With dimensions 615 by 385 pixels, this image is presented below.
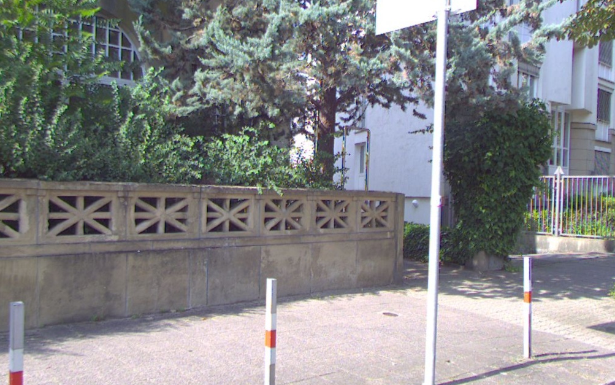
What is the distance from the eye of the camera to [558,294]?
9.27m

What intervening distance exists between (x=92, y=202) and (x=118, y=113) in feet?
4.46

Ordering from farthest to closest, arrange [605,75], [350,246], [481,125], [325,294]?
[605,75] > [481,125] > [350,246] > [325,294]

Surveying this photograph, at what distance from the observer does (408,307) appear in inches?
298

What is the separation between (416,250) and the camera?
1343 cm

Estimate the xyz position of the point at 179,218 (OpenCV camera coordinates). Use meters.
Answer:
(-1.50, 0.29, 7.02)

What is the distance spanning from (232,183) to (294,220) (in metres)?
0.99

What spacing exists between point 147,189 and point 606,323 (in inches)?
223

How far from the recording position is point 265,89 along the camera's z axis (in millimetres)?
7394

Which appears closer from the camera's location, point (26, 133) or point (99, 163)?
point (26, 133)

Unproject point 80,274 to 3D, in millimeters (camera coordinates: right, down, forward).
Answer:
(-2251, 779, 5900)

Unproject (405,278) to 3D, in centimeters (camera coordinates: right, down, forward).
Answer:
(157, 134, 990)

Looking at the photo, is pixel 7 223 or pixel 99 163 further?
pixel 99 163

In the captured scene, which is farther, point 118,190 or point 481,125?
point 481,125

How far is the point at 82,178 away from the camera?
6.41 metres

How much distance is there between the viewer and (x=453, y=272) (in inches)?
430

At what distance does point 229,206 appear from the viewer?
7735 mm

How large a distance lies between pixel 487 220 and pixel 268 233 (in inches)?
201

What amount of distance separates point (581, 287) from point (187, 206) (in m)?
6.63

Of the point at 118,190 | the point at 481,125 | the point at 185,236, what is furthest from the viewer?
the point at 481,125

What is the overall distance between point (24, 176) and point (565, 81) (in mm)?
26088

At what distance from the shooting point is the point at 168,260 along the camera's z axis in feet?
21.7

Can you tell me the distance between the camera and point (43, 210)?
637 centimetres
